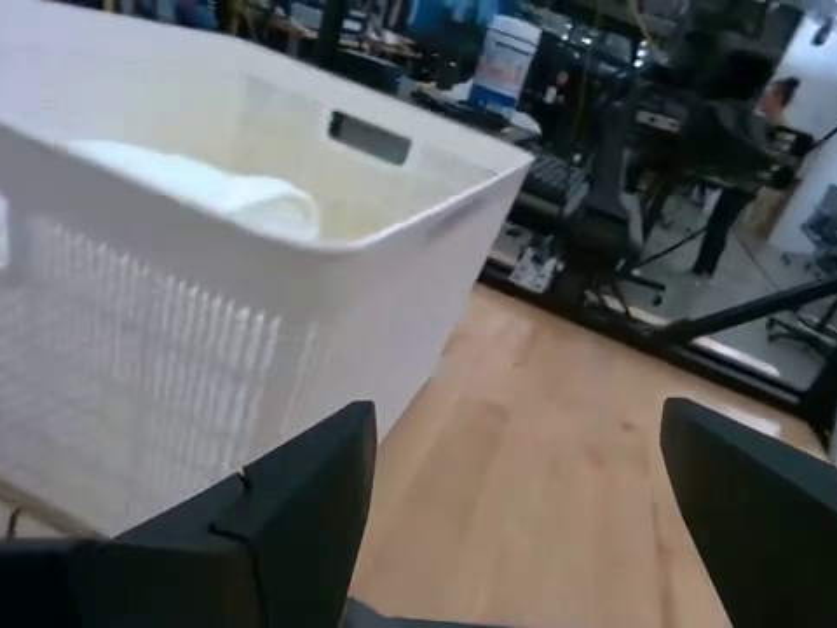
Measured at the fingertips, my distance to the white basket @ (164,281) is 11.5 centimeters.
